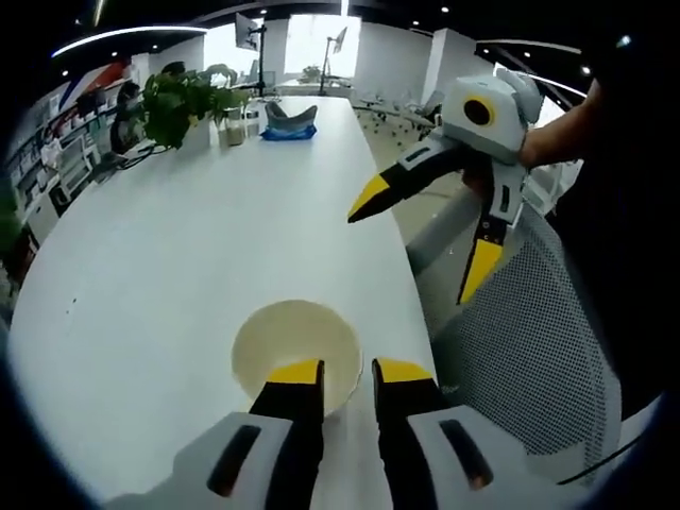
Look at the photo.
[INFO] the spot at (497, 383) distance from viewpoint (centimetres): 18
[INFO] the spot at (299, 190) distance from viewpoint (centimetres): 43
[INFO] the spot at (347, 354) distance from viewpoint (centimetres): 12
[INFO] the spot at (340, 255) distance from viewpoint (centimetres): 32
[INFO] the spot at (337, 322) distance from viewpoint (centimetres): 13
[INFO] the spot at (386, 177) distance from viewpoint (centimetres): 20
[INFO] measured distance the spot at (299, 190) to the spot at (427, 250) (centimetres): 27
